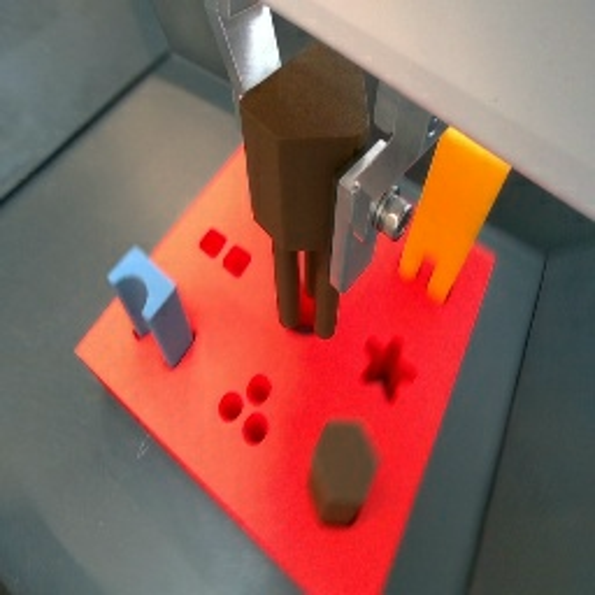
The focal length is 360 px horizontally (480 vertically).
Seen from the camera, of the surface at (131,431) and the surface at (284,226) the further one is the surface at (131,431).
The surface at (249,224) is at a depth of thirty centimetres.
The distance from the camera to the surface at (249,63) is fourteen centimetres.
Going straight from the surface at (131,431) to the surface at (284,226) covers twenty-one centimetres.
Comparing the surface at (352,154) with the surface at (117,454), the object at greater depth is the surface at (117,454).
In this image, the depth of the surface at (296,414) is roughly twenty-four centimetres.
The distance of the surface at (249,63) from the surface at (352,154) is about five centimetres.
